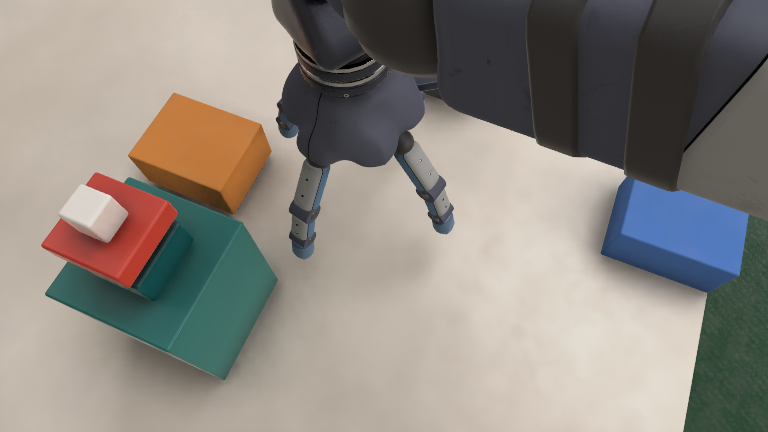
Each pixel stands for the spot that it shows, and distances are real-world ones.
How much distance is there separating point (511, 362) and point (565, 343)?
0.170 ft

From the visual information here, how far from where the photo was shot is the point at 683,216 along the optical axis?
46.3 cm

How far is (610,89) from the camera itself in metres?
0.146

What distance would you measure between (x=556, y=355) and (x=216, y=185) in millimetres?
338

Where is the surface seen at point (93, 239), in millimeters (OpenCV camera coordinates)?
(-171, 14, 311)

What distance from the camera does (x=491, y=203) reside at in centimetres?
52.7

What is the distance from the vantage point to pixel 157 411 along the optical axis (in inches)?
17.66

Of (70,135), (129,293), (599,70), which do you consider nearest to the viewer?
(599,70)

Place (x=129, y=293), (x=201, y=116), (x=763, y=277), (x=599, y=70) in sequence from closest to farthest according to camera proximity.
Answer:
1. (x=599, y=70)
2. (x=129, y=293)
3. (x=201, y=116)
4. (x=763, y=277)

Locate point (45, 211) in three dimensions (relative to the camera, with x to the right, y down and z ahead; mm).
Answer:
(-340, -5, 531)

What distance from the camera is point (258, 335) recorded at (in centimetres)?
47.5

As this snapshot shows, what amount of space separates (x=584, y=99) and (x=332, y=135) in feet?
0.688

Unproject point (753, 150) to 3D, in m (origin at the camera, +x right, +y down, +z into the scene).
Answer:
(0.091, -0.016, 0.130)

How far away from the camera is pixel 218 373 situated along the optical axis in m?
0.437

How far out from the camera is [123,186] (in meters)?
0.326

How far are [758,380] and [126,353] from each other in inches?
58.59

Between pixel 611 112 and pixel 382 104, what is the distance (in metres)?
0.205

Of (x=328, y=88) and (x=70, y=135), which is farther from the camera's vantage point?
(x=70, y=135)

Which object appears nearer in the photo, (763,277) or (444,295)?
(444,295)

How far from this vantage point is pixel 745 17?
0.116 m

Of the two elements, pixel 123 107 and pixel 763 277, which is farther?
pixel 763 277

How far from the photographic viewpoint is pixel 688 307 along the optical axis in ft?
1.574

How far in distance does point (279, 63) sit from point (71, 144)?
23.9 cm
